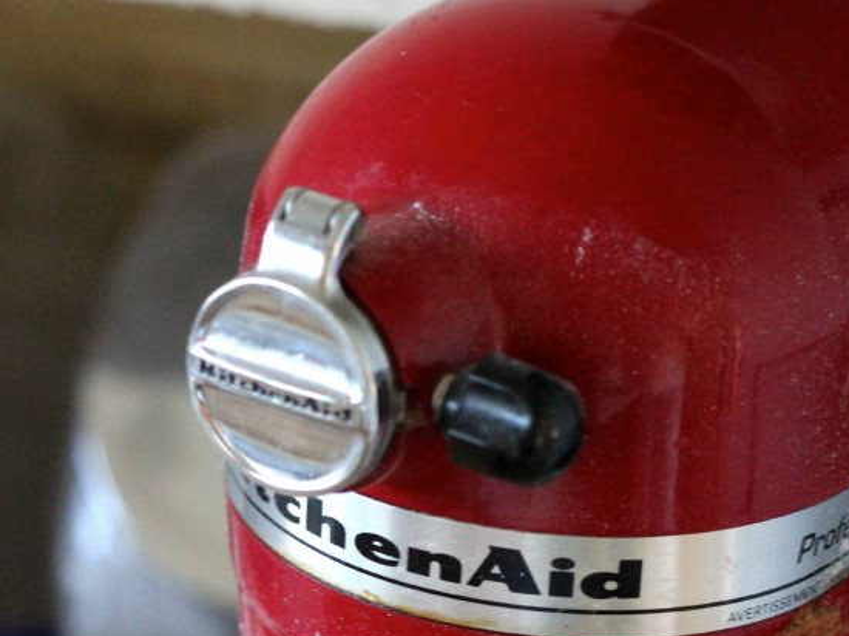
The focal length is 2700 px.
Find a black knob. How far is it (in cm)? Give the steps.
Location: (511, 420)
Opposite edges: (440, 399), (581, 442)
Apparent size = sqrt((581 - 440)^2 + (442 - 399)^2) = 147 px
Physical size: about 2.8 cm
Distance = focal length * physical size / apparent size = 2700 * 2.8 / 147 = 51.4 cm
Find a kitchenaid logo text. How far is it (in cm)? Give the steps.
Location: (459, 565)
Opposite edges: (257, 496), (639, 595)
Apparent size = sqrt((639 - 257)^2 + (595 - 496)^2) = 395 px
Physical size: about 8.1 cm
Distance = focal length * physical size / apparent size = 2700 * 8.1 / 395 = 55.4 cm
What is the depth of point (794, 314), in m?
0.547
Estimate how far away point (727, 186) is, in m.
0.540
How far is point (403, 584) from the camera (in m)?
0.560
